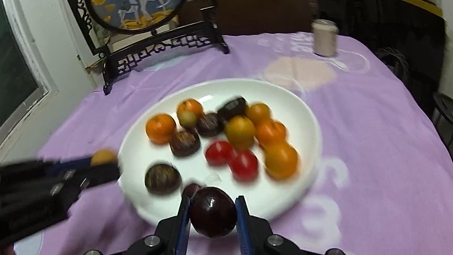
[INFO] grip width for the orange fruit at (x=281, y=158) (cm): 3.4
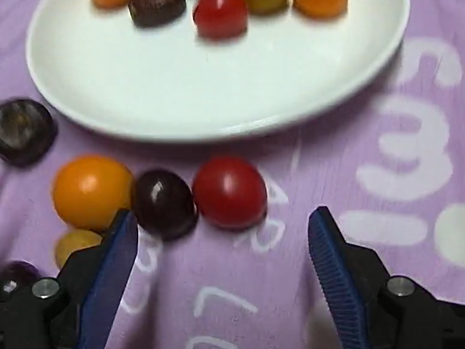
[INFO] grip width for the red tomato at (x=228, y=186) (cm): 3.0
